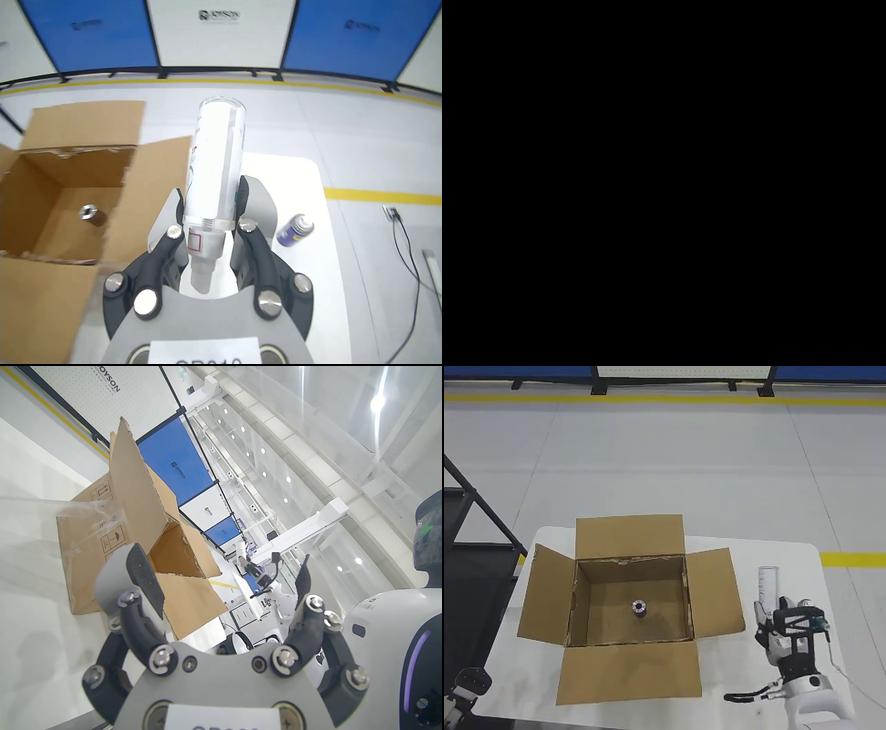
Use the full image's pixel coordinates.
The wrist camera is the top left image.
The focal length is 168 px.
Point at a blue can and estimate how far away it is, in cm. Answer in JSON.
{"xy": [294, 230], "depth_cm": 31.2}
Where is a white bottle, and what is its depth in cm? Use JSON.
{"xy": [218, 144], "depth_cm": 11.3}
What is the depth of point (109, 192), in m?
0.460
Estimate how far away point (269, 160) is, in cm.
51.1
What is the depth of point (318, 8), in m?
1.554
